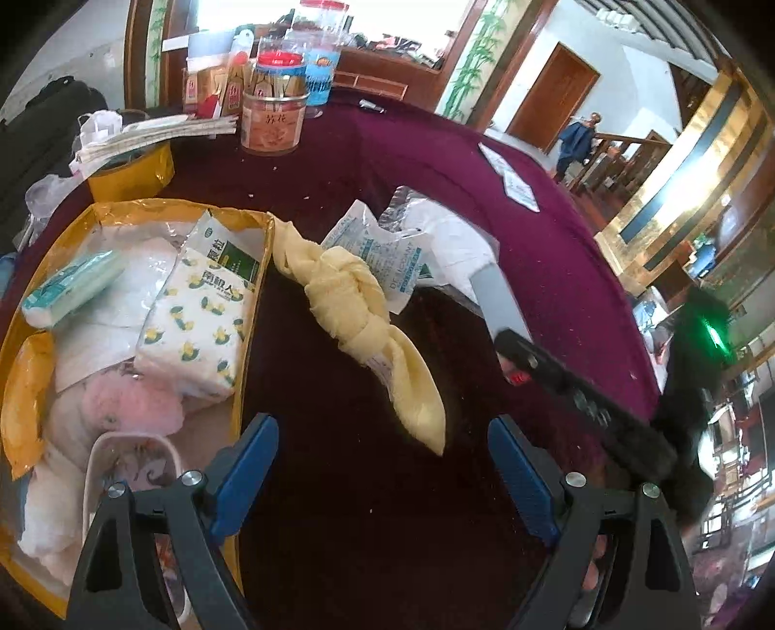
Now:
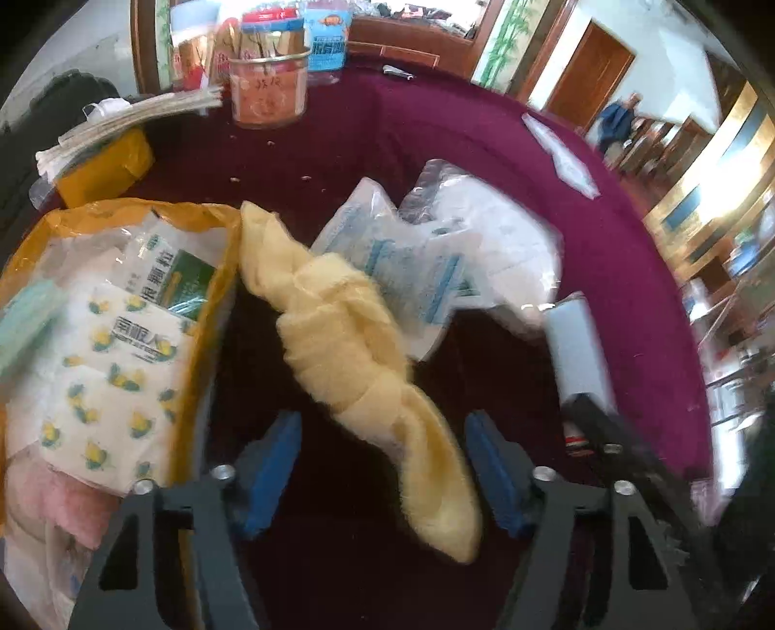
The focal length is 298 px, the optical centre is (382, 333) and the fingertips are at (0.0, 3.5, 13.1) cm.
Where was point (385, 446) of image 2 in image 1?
[377, 367]
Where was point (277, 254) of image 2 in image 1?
[298, 248]
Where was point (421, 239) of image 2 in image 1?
[396, 238]
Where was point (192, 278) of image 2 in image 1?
[237, 261]
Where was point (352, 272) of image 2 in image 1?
[354, 256]
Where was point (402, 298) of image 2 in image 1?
[384, 275]
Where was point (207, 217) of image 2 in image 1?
[247, 219]
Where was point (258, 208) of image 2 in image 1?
[277, 218]
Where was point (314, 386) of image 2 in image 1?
[330, 325]
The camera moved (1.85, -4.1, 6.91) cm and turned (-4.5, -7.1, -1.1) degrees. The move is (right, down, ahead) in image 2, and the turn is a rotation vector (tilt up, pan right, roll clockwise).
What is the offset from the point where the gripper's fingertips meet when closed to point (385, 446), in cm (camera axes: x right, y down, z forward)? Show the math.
In image 1: (377, 367)
Lens distortion: small
With the camera's turn undone = (377, 367) rotated by (4.5, 7.1, 1.1) degrees = (414, 344)
Disparity in y = 344 - 446 = -102 px
Pixels from centre = 344 - 333 = 11 px
Depth = (focal length * move down - pixels from centre * move ahead) / disparity = (298 * (-4.1) - 11 * 6.91) / (-102) = (-1221.8 - 76.01) / (-102) = -1297.81 / (-102) = 12.7 cm
Right of the camera ≈ 0.1 cm
Down from the camera ≈ 5.0 cm
Offset = (right, down, depth) - fingertips = (0.1, 5.0, 12.7) - (0.0, 3.5, 13.1) = (0.1, 1.5, -0.4) cm
Would closing now pinch that exact spot? maybe
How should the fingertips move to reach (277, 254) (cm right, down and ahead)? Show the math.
In image 1: (298, 248)
Lens distortion: small
With the camera's turn undone = (298, 248) rotated by (4.5, 7.1, 1.1) degrees = (337, 223)
Disparity in x = 337 - 277 = 60 px
Pixels from centre = 337 - 382 = -45 px
Depth = (focal length * move right - pixels from centre * move ahead) / disparity = (298 * 1.85 - (-45) * 6.91) / 60 = (551.3 - (-310.95)) / 60 = 862.25 / 60 = 14.4 cm
Right of the camera ≈ -5.5 cm
Down from the camera ≈ -4.1 cm
Offset = (right, down, depth) - fingertips = (-5.5, -4.1, 14.4) - (0.0, 3.5, 13.1) = (-5.5, -7.6, 1.3) cm
Would closing now pinch that exact spot? no
